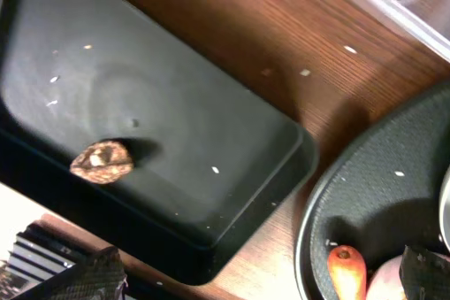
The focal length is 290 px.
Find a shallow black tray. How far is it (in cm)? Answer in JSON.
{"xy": [93, 79], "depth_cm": 23.1}
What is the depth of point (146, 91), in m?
0.23
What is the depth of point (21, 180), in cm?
24.1
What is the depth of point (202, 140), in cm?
24.5
